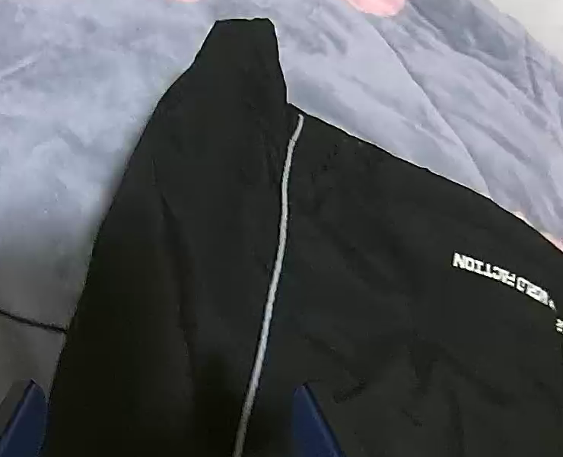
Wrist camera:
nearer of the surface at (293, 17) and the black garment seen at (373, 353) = black garment seen at (373, 353)
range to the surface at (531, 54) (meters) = 0.59
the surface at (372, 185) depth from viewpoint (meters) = 0.26
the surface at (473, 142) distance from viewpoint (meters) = 0.45
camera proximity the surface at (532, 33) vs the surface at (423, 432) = surface at (423, 432)
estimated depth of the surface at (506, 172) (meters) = 0.47
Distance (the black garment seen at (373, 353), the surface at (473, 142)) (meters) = 0.32
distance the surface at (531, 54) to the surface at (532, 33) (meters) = 0.12
